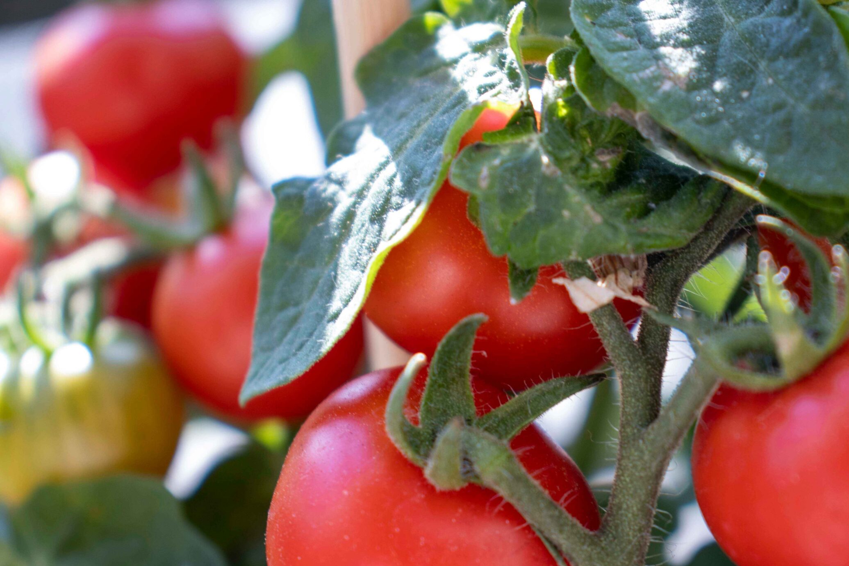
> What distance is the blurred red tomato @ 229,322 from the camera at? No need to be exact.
The depth is 39 centimetres.
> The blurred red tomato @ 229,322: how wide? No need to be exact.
Somewhere near 6 centimetres.
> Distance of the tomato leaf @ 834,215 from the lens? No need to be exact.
21 centimetres from the camera.
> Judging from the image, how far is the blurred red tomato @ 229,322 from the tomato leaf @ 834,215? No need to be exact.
~23 centimetres
